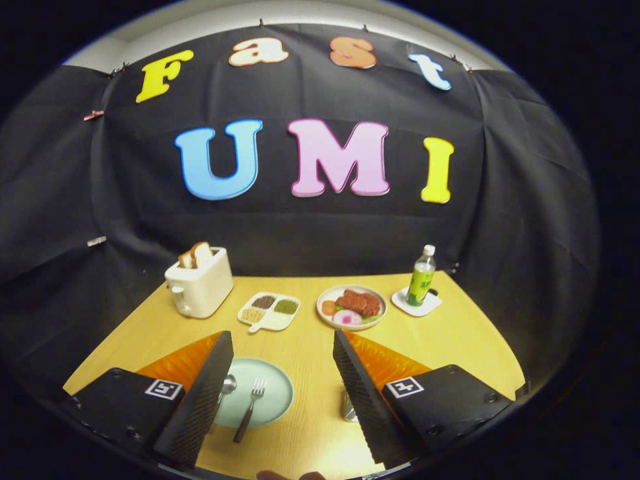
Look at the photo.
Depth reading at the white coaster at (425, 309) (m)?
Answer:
0.573 m
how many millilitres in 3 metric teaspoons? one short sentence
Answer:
Three metric teaspoons is 15 millilitres, at 5 ml each.
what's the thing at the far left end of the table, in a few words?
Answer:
a white toaster with bread
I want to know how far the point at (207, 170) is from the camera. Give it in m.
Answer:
0.647 m
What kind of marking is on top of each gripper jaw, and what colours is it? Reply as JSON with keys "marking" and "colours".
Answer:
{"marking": "square fiducial-style tag", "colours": ["black", "white"]}
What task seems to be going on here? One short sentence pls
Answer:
A two-jaw gripper is poised over a table set with food and tableware, probably about to pick something up, though it isn't clear what.
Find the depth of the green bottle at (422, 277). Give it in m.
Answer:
0.548 m
